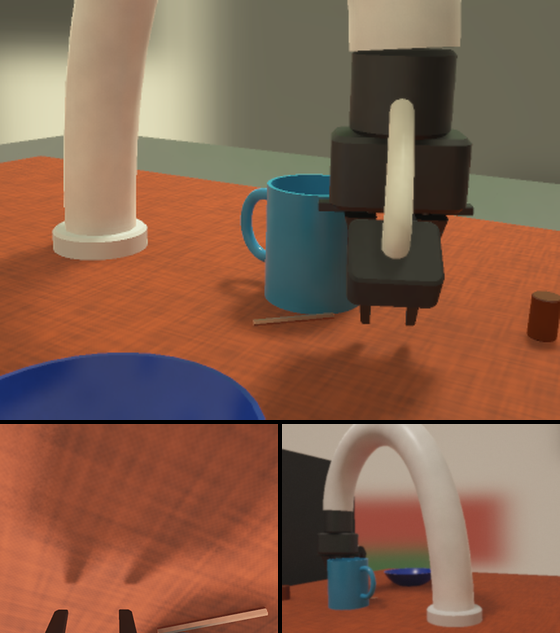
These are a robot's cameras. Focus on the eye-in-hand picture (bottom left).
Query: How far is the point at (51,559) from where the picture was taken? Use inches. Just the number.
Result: 4.1
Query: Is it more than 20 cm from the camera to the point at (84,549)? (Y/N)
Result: N
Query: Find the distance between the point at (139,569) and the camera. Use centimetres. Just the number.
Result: 11.2
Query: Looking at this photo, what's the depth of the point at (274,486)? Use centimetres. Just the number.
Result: 9.2
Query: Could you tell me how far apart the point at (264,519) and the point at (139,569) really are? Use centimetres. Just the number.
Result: 5.8
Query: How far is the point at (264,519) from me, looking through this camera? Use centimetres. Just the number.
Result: 10.0
